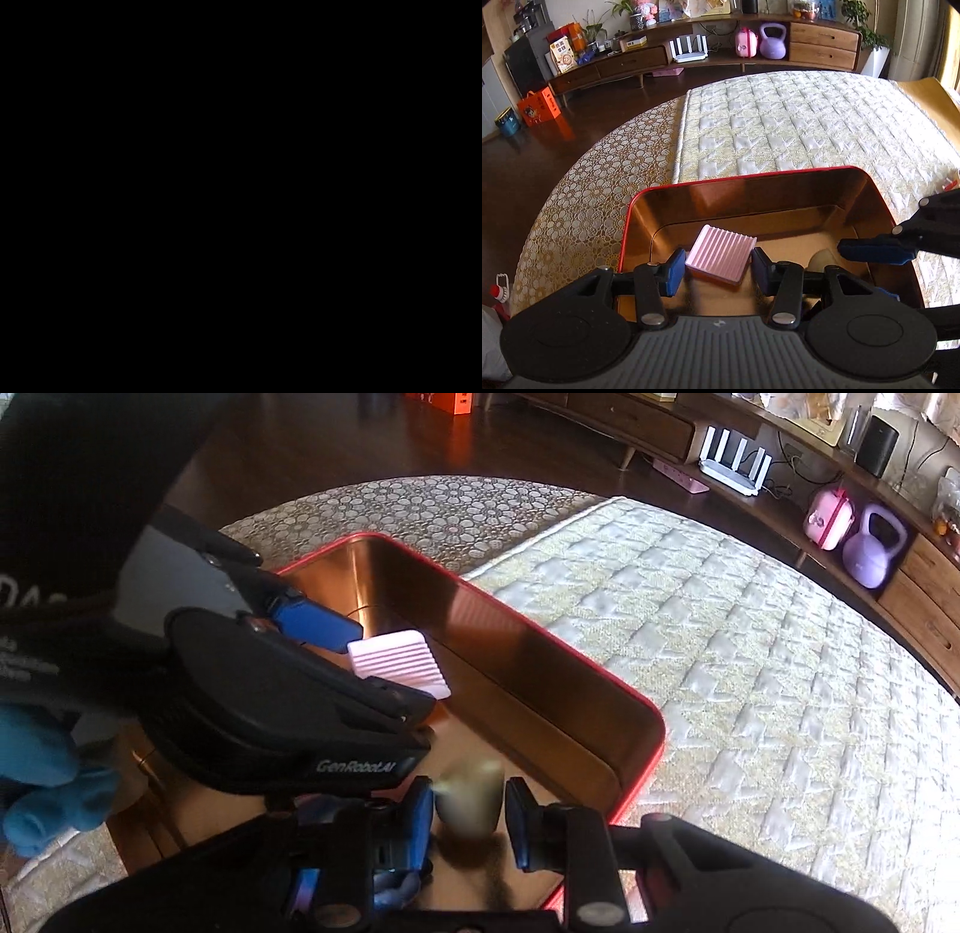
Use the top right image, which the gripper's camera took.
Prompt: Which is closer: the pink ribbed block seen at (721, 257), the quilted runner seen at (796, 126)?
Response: The pink ribbed block, it seems.

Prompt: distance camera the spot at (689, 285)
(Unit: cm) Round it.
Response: I'd say 17 centimetres.

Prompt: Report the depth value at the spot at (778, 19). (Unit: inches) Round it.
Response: Roughly 42 inches.

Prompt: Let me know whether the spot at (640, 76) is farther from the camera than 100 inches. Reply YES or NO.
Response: NO

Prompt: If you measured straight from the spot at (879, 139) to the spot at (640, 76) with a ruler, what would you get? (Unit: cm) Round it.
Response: 168 centimetres

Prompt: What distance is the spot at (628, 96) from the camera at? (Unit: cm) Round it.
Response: 147 centimetres from the camera.

